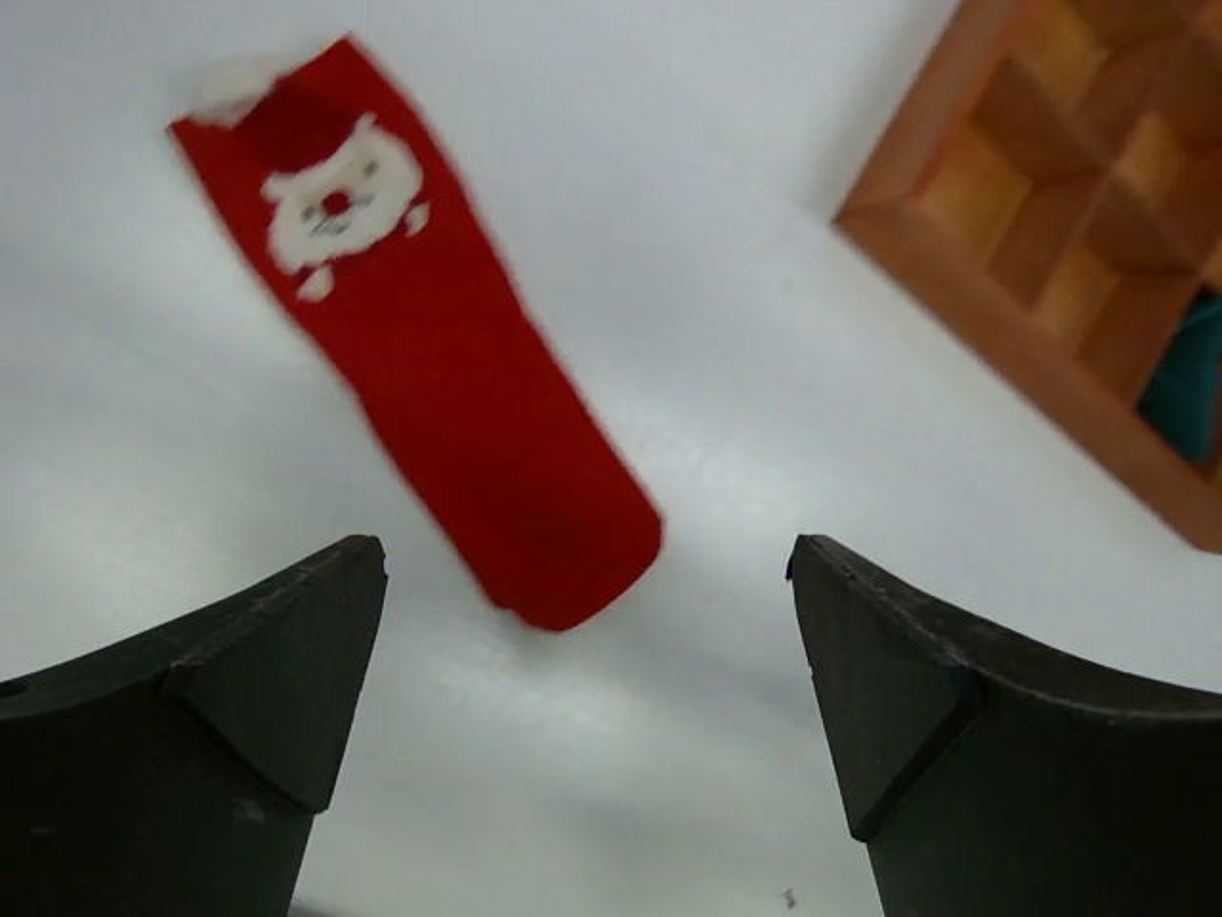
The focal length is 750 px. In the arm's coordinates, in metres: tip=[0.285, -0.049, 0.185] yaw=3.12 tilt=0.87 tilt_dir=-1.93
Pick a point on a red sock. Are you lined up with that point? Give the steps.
Red sock: at (329, 180)
Where the gripper would land if lowered straight down: (454, 476)
Error right in the image ≈ -0.044 m
Error up in the image ≈ 0.112 m
Image right, in the arm's axes = (cos(yaw), sin(yaw)) = (cos(3.12), sin(3.12)) = (-1.000, 0.022)
Image up, in the arm's axes = (-sin(yaw), cos(yaw)) = (-0.022, -1.000)
Move = error right · image right + error up · image up = -0.044 · (-1.000, 0.022) + 0.112 · (-0.022, -1.000) = (0.042, -0.113) m
New position = tip + move = (0.285, -0.049) + (0.042, -0.113) = (0.327, -0.162) m
Distance to move = √(0.042² + (-0.113)²) = 0.121 m
Lined up (within 0.02 m)? 0.121 ≥ 0.02, so no
